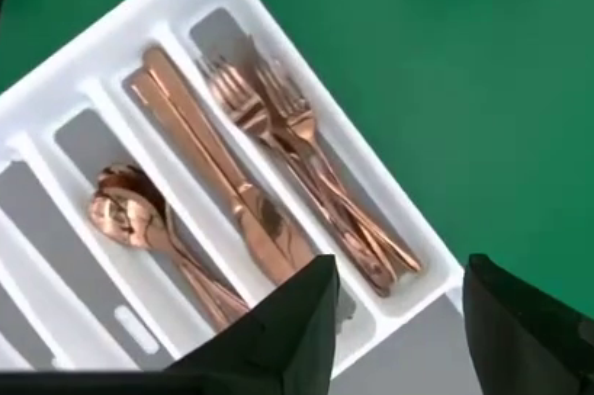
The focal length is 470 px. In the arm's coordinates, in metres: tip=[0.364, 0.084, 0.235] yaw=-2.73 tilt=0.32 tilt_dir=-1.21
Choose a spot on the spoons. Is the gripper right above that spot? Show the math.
Spoons: at (137, 221)
Spot straight below the gripper: (364, 207)
Gap right in the image ≈ -0.150 m
Gap up in the image ≈ -0.009 m
Image right, in the arm's axes = (cos(yaw), sin(yaw)) = (cos(-2.73), sin(-2.73)) = (-0.916, -0.400)
Image up, in the arm's axes = (-sin(yaw), cos(yaw)) = (0.400, -0.916)
Move = gap right · image right + gap up · image up = -0.150 · (-0.916, -0.400) + (-0.009) · (0.400, -0.916) = (0.134, 0.068) m
New position = tip + move = (0.364, 0.084) + (0.134, 0.068) = (0.498, 0.152) m
Distance to move = √(0.134² + 0.068²) = 0.150 m
Lined up (within 0.02 m)? 0.150 ≥ 0.02, so no
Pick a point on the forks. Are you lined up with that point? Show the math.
Forks: at (302, 147)
Spot straight below the gripper: (364, 207)
Gap right in the image ≈ -0.042 m
Gap up in the image ≈ 0.041 m
Image right, in the arm's axes = (cos(yaw), sin(yaw)) = (cos(-2.73), sin(-2.73)) = (-0.916, -0.400)
Image up, in the arm's axes = (-sin(yaw), cos(yaw)) = (0.400, -0.916)
Move = gap right · image right + gap up · image up = -0.042 · (-0.916, -0.400) + 0.041 · (0.400, -0.916) = (0.055, -0.021) m
New position = tip + move = (0.364, 0.084) + (0.055, -0.021) = (0.419, 0.063) m
Distance to move = √(0.055² + (-0.021)²) = 0.059 m
Lined up (within 0.02 m)? 0.059 ≥ 0.02, so no
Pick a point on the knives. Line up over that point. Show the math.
Knives: at (215, 147)
Spot straight below the gripper: (364, 207)
Gap right in the image ≈ -0.102 m
Gap up in the image ≈ 0.041 m
Image right, in the arm's axes = (cos(yaw), sin(yaw)) = (cos(-2.73), sin(-2.73)) = (-0.916, -0.400)
Image up, in the arm's axes = (-sin(yaw), cos(yaw)) = (0.400, -0.916)
Move = gap right · image right + gap up · image up = -0.102 · (-0.916, -0.400) + 0.041 · (0.400, -0.916) = (0.110, 0.003) m
New position = tip + move = (0.364, 0.084) + (0.110, 0.003) = (0.474, 0.087) m
Distance to move = √(0.110² + 0.003²) = 0.110 m
Lined up before moving (within 0.02 m)? 0.110 ≥ 0.02, so no
